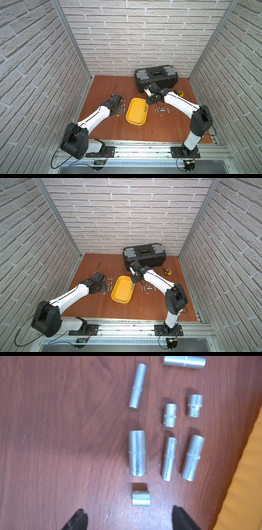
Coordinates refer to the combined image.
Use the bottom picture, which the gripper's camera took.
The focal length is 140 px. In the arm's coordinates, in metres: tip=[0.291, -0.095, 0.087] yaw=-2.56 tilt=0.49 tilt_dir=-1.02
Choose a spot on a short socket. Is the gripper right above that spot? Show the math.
Short socket: pixel (141, 498)
Spot straight below the gripper: (130, 475)
Gap right in the picture ≈ 0.011 m
Gap up in the picture ≈ -0.020 m
Picture right, in the arm's axes = (cos(yaw), sin(yaw)) = (cos(-2.56), sin(-2.56)) = (-0.836, -0.549)
Picture up, in the arm's axes = (-sin(yaw), cos(yaw)) = (0.549, -0.836)
Move = gap right × picture right + gap up × picture up = 0.011 × (-0.836, -0.549) + (-0.020) × (0.549, -0.836) = (-0.020, 0.011) m
Target = tip + move = (0.291, -0.095) + (-0.020, 0.011) = (0.271, -0.084) m
Distance to move = √((-0.020)² + 0.011²) = 0.023 m
Lined up (within 0.02 m)? 0.023 ≥ 0.02, so no
